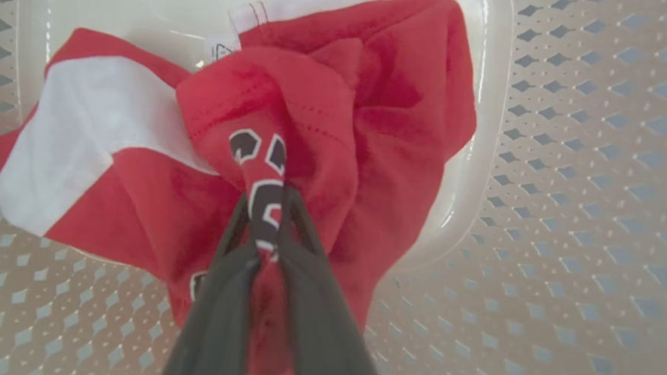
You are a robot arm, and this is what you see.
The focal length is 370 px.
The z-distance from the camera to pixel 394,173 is 16.6 centimetres.
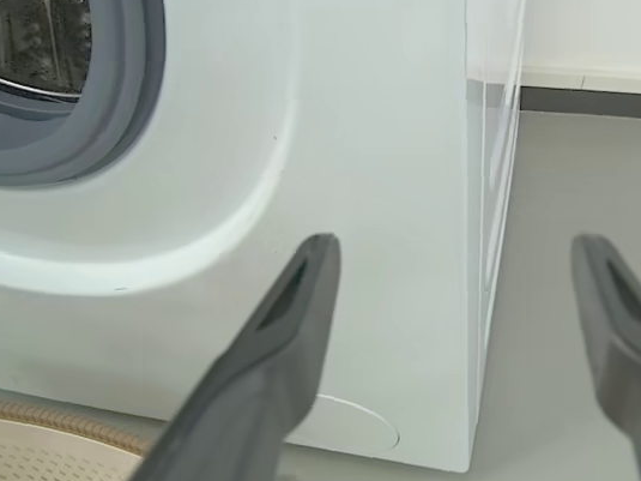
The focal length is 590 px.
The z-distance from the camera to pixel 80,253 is 44.9 centimetres.
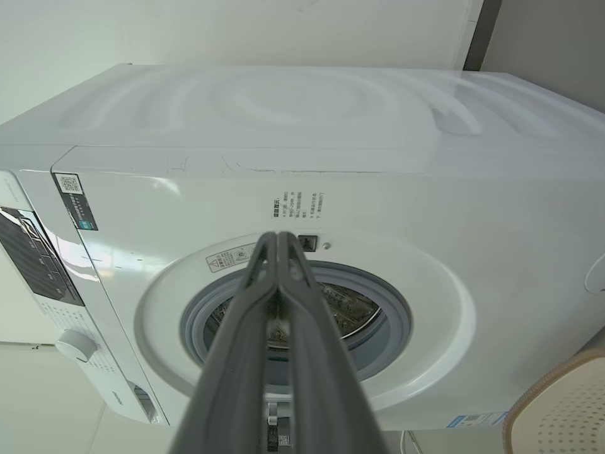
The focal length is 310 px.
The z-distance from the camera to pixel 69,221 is 29.7 centimetres.
